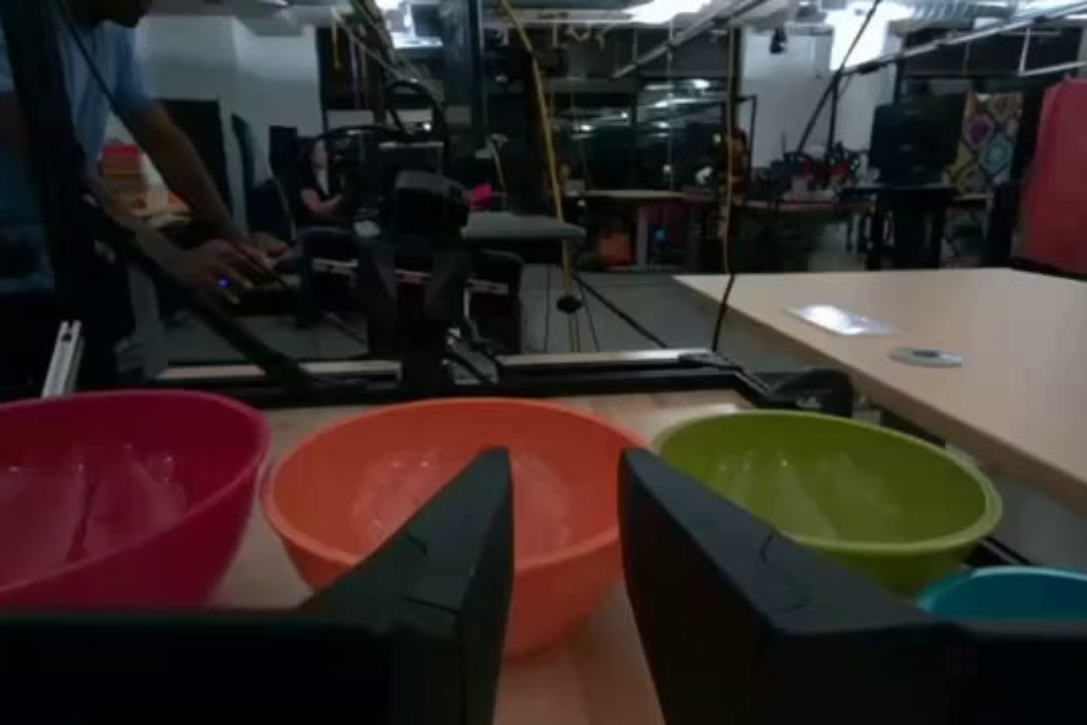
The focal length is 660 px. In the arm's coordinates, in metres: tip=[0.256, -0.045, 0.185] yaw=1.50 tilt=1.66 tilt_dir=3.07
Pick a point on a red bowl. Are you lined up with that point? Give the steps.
Red bowl: pixel (31, 533)
Going straight down, the gripper lands: below the image
Error right in the image ≈ -0.294 m
Error up in the image ≈ 0.253 m
Image right, in the arm's axes = (cos(yaw), sin(yaw)) = (cos(1.50), sin(1.50)) = (0.071, 0.997)
Image up, in the arm's axes = (-sin(yaw), cos(yaw)) = (-0.997, 0.071)
Move = error right × image right + error up × image up = -0.294 × (0.071, 0.997) + 0.253 × (-0.997, 0.071) = (-0.273, -0.275) m
Target = tip + move = (0.256, -0.045) + (-0.273, -0.275) = (-0.017, -0.320) m
Length of the move = √((-0.273)² + (-0.275)²) = 0.387 m
Lined up (within 0.02 m)? 0.387 ≥ 0.02, so no
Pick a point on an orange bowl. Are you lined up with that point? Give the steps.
Orange bowl: pixel (367, 470)
Going straight down, the gripper lands: below the image
Error right in the image ≈ -0.098 m
Error up in the image ≈ 0.310 m
Image right, in the arm's axes = (cos(yaw), sin(yaw)) = (cos(1.50), sin(1.50)) = (0.071, 0.997)
Image up, in the arm's axes = (-sin(yaw), cos(yaw)) = (-0.997, 0.071)
Move = error right × image right + error up × image up = -0.098 × (0.071, 0.997) + 0.310 × (-0.997, 0.071) = (-0.316, -0.076) m
Target = tip + move = (0.256, -0.045) + (-0.316, -0.076) = (-0.060, -0.121) m
Length of the move = √((-0.316)² + (-0.076)²) = 0.325 m
Lined up (within 0.02 m)? 0.325 ≥ 0.02, so no
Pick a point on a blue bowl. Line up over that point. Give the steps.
Blue bowl: pixel (1015, 592)
Going straight down, the gripper lands: below the image
Error right in the image ≈ 0.240 m
Error up in the image ≈ 0.173 m
Image right, in the arm's axes = (cos(yaw), sin(yaw)) = (cos(1.50), sin(1.50)) = (0.071, 0.997)
Image up, in the arm's axes = (-sin(yaw), cos(yaw)) = (-0.997, 0.071)
Move = error right × image right + error up × image up = 0.240 × (0.071, 0.997) + 0.173 × (-0.997, 0.071) = (-0.155, 0.252) m
Target = tip + move = (0.256, -0.045) + (-0.155, 0.252) = (0.101, 0.207) m
Length of the move = √((-0.155)² + 0.252²) = 0.296 m
Lined up already (within 0.02 m)? 0.296 ≥ 0.02, so no
